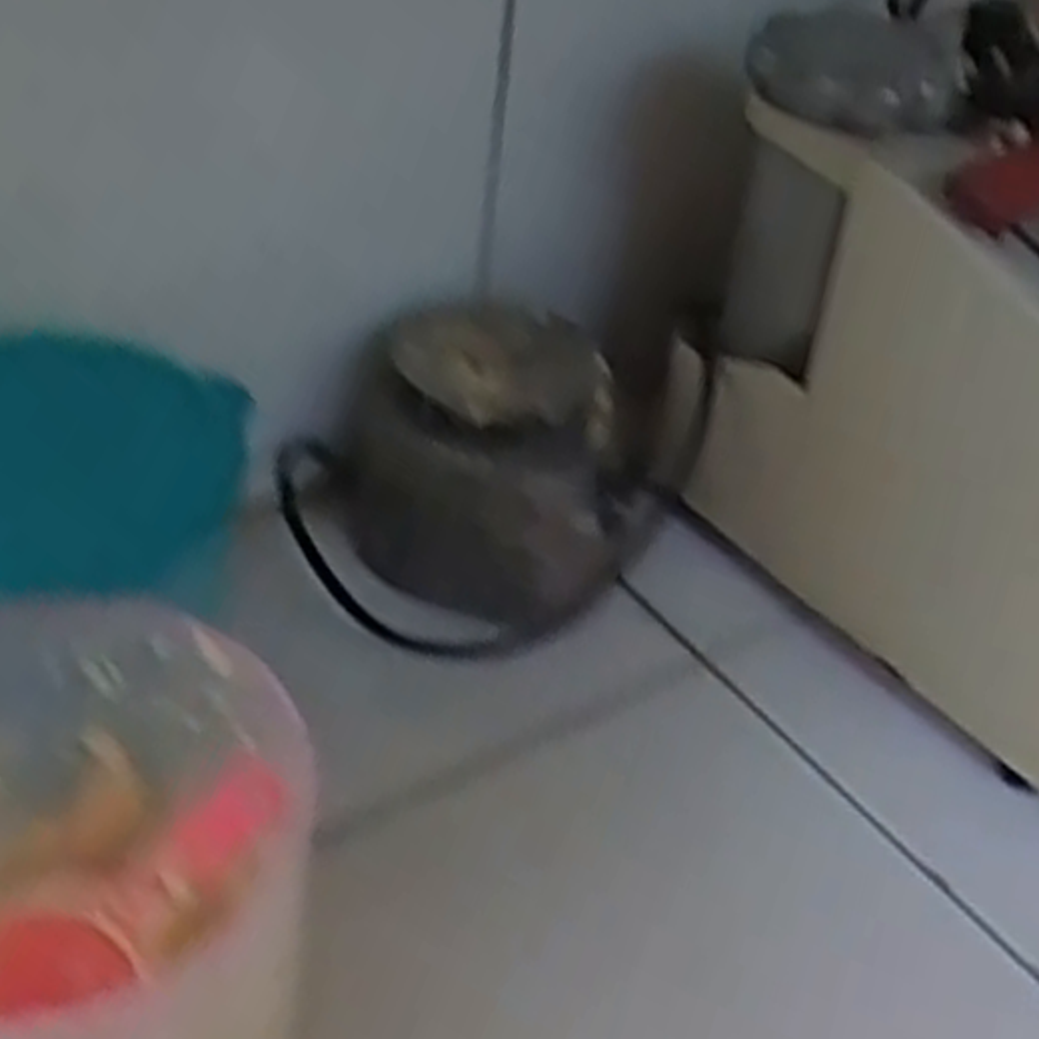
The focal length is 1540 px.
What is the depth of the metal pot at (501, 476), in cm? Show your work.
Endpoints: (274, 457), (698, 457)
Real span ≈ 20.9 cm
Span in pixels = 698 − 274 = 424 px
Distance = focal length × real span / span in pixels = 1540 × 20.9 / 424 = 75.9 cm
